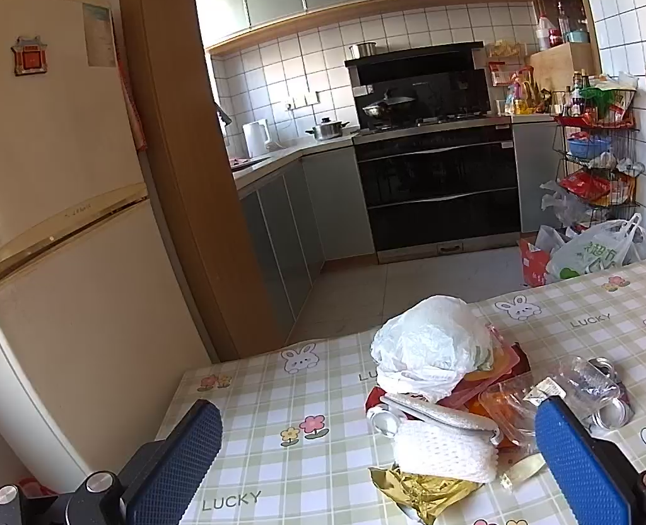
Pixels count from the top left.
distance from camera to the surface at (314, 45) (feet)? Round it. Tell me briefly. The surface at (314, 45) sits about 8 ft away.
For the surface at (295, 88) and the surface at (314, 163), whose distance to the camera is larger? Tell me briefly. The surface at (295, 88) sits farther back.
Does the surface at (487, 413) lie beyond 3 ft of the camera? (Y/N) N
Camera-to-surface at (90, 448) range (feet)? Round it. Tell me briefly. Around 2 ft.
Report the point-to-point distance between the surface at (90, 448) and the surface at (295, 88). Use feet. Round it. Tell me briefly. They're about 9 ft apart.
